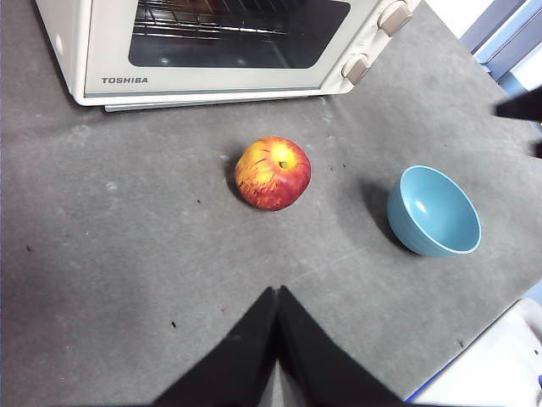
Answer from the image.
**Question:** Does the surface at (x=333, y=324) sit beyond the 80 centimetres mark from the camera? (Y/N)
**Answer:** N

